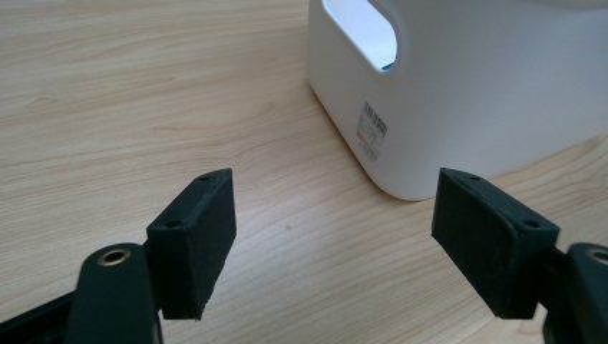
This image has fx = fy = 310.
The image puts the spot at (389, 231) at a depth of 21.0 cm.
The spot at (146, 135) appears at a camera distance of 23.9 cm.
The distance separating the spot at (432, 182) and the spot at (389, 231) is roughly 4.4 cm.
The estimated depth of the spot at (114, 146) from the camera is 22.9 cm.
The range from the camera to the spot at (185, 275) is 6.9 cm.
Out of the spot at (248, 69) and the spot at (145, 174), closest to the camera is the spot at (145, 174).
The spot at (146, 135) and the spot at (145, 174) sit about 3.7 cm from each other.
